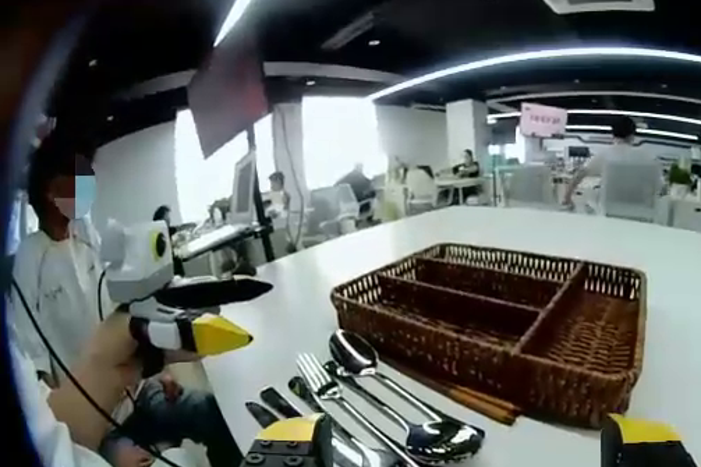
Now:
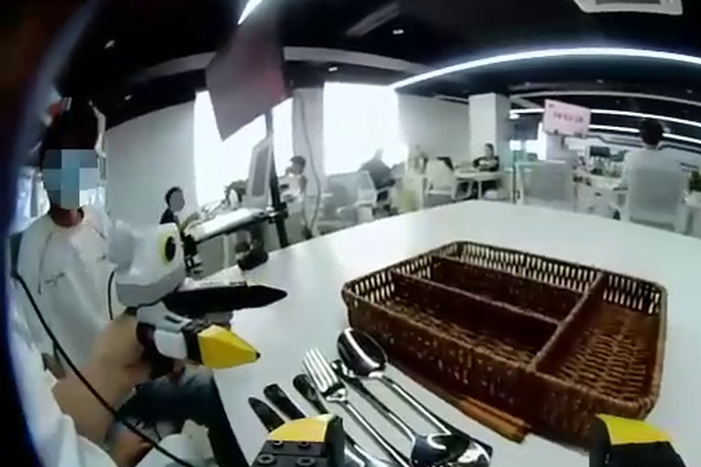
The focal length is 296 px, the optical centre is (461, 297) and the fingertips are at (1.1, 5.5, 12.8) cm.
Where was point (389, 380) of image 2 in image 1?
[381, 375]
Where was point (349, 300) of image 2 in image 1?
[338, 303]
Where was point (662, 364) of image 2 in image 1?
[643, 340]
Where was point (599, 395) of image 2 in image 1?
[583, 371]
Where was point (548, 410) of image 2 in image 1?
[536, 393]
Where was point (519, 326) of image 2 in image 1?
[503, 318]
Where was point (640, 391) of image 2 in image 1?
[624, 368]
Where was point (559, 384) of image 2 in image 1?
[542, 363]
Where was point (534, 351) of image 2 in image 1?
[518, 338]
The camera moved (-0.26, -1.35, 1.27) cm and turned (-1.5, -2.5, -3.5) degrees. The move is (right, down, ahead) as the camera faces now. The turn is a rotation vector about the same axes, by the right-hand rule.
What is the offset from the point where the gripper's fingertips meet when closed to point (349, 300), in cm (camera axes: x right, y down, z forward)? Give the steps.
Same point in image 1: (338, 303)
Lens distortion: small
Without the rotation = (338, 303) rotated by (1.5, 2.5, 3.5) degrees = (353, 288)
Parallax in y = 288 − 300 = -12 px
Pixels from centre = 288 − 297 = -9 px
Depth = (focal length × move down − pixels from centre × move ahead) / parallax = (296 × (-1.35) − (-9) × 1.27) / (-12) = (-399.6 − (-11.43)) / (-12) = -388.17 / (-12) = 32.3 cm
Right of the camera ≈ -12.9 cm
Down from the camera ≈ 0.4 cm
From the fingertips = (right, down, depth) − fingertips = (-12.9, 0.4, 32.3) − (1.1, 5.5, 12.8) = (-14.0, -5.1, 19.5) cm
Between the fingers? no
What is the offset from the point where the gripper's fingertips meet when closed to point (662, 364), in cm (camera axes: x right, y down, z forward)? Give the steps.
Same point in image 1: (643, 340)
Lens distortion: too large to triangulate
Depth by eye ≈ 19.1 cm
Right of the camera ≈ 16.0 cm
Down from the camera ≈ 5.4 cm
From the fingertips = (right, down, depth) − fingertips = (16.0, 5.4, 19.1) − (1.1, 5.5, 12.8) = (14.9, -0.1, 6.3) cm
Between the fingers? no
